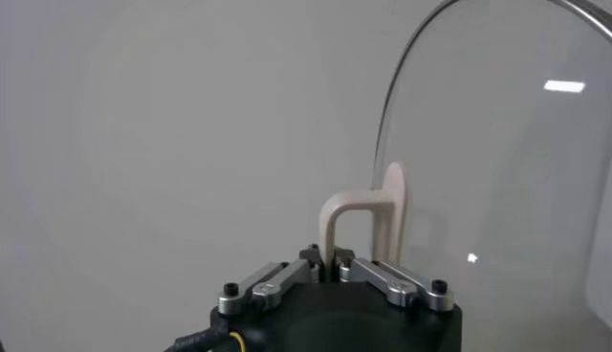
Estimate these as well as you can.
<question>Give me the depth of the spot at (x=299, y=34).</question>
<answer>50.8 centimetres</answer>
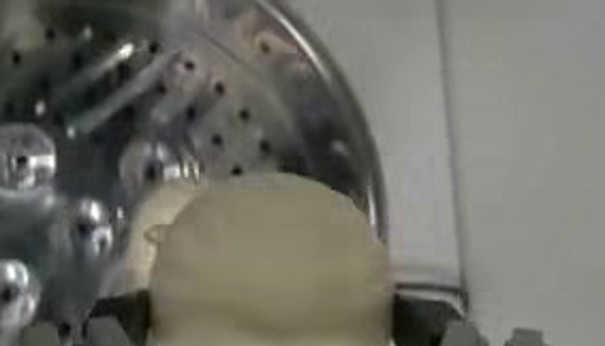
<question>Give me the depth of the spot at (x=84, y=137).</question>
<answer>38.9 centimetres</answer>
